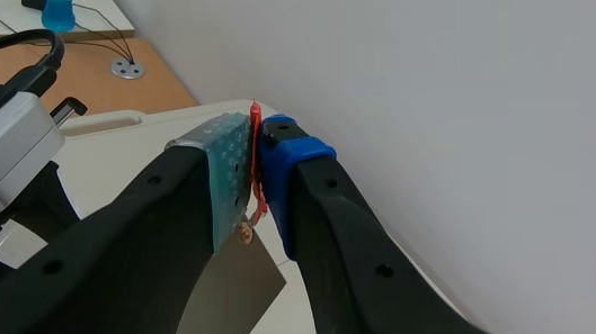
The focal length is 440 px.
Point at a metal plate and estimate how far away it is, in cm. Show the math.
Position in the image: (130, 71)
Edges: (111, 64), (142, 74)
Size in the image = √((142 - 111)² + (74 - 64)²) = 33 px
Physical size ≈ 7.3 cm
Depth = focal length · physical size / size in the image = 440 · 7.3 / 33 = 97.3 cm
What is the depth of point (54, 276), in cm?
6.2
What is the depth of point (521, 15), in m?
0.510
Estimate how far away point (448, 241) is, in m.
0.639
